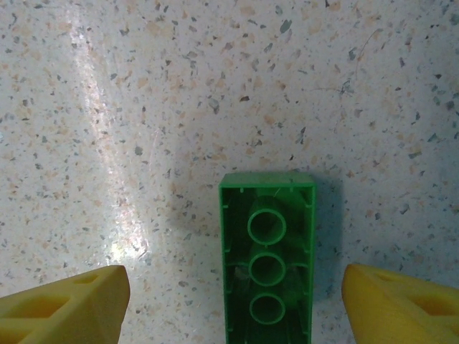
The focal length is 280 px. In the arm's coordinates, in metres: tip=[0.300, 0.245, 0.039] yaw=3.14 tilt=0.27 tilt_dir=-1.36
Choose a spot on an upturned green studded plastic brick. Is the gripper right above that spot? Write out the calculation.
Upturned green studded plastic brick: at (267, 251)
Going straight down, the gripper lands at: (236, 265)
Gap right in the picture ≈ 0.011 m
Gap up in the picture ≈ 0.007 m
Picture right, in the arm's axes = (cos(yaw), sin(yaw)) = (cos(3.14), sin(3.14)) = (-1.000, 0.002)
Picture up, in the arm's axes = (-sin(yaw), cos(yaw)) = (-0.002, -1.000)
Move = gap right × picture right + gap up × picture up = 0.011 × (-1.000, 0.002) + 0.007 × (-0.002, -1.000) = (-0.011, -0.007) m
Target = tip + move = (0.300, 0.245) + (-0.011, -0.007) = (0.289, 0.238) m
Length of the move = √((-0.011)² + (-0.007)²) = 0.013 m
Lined up (within 0.02 m)? 0.013 < 0.02, so yes
